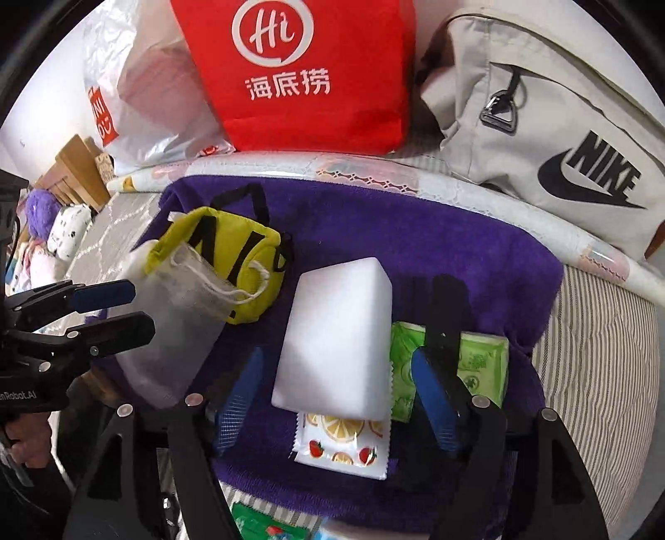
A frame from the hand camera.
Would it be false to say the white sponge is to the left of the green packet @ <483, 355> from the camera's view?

no

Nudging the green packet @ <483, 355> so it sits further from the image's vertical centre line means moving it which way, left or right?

right

